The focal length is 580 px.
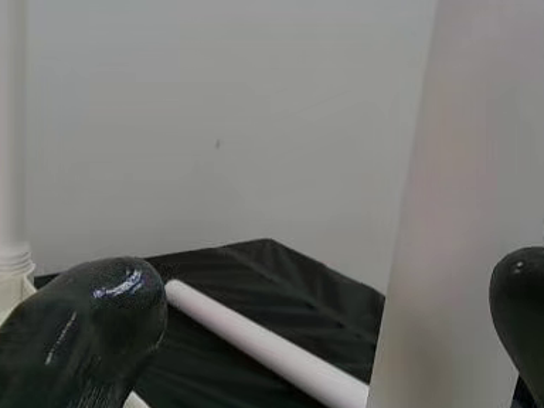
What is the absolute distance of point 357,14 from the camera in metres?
0.829

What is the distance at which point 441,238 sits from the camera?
0.399 ft

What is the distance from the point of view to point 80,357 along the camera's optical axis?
67mm

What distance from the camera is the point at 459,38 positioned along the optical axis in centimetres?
11.9

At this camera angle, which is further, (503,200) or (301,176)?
(301,176)

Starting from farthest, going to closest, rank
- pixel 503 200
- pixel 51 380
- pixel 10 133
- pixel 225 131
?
pixel 225 131 > pixel 10 133 > pixel 503 200 > pixel 51 380

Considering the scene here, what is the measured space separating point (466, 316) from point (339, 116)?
0.756m

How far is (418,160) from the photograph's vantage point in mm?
128

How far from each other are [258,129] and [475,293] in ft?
2.249

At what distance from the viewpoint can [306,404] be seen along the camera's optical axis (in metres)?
0.445

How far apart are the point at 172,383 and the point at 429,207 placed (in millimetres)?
370

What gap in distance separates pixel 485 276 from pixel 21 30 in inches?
15.36

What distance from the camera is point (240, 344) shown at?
0.491 metres

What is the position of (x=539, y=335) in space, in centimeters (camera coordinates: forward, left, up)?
(8.5, -4.0, -2.0)

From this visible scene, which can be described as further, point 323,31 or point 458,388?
point 323,31

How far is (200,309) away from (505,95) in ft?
1.438

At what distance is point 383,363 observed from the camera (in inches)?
5.39

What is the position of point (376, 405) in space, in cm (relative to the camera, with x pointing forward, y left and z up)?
(14.0, -2.6, -5.0)

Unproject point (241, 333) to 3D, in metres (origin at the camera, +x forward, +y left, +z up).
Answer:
(0.492, 0.026, -0.112)

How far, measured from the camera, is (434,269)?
0.123 m

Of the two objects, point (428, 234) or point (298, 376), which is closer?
point (428, 234)

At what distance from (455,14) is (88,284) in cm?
9.0

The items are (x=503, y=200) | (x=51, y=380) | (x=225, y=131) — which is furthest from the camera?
(x=225, y=131)
